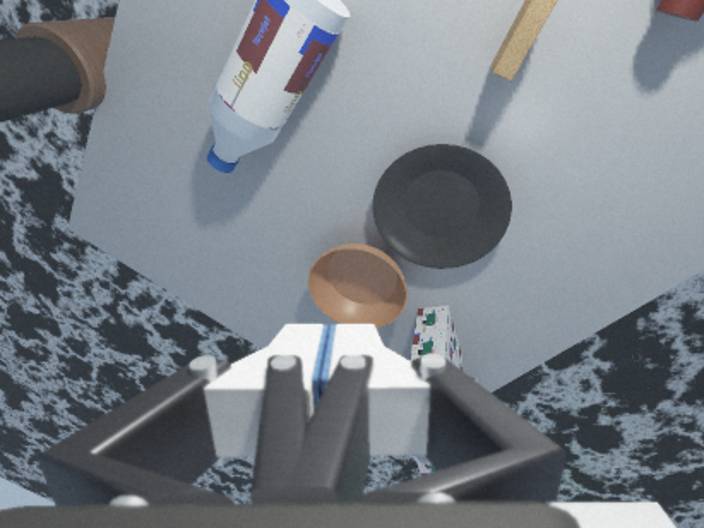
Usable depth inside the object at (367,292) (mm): 31
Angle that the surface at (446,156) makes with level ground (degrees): 29
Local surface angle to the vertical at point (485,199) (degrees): 63
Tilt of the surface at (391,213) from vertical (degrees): 61
